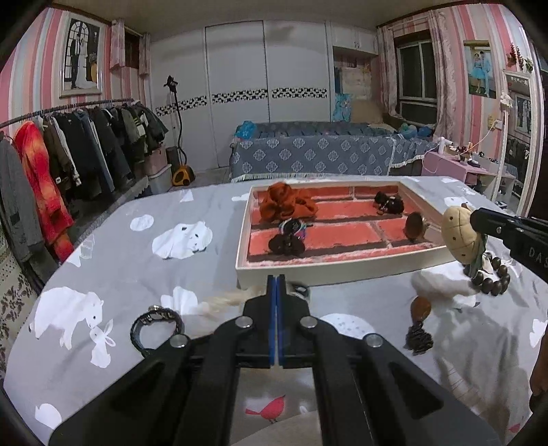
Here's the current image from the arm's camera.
From the camera, how far is the grey printed tablecloth near [137, 268]? Use a full sentence.
Measured from the camera, the grey printed tablecloth near [137, 268] is 0.26 meters away.
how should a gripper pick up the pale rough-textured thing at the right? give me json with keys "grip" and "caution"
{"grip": "close gently around its sides", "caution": "use light force so it doesn't get squashed or slip"}
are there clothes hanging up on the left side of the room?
yes, there are clothes hanging from a rail on the left.
Less than 6 meters between the lens and the spot at pixel [327, 83]? Yes or no?
Yes
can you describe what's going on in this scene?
a black gripper reaches over a table covered in a grey and white printed cloth, with a white-rimmed, reddish tray and some small dark items on it. another black arm comes in from the right near a pale rough-textured object. behind the table there are clothes on a rail, tall white cupboard doors and pink striped walls.
Quick one: depth of the point near [418, 329]? Use a full sentence.
The distance between the lens and the point near [418, 329] is 0.14 meters.
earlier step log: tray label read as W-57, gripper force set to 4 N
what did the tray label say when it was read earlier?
it said W-57
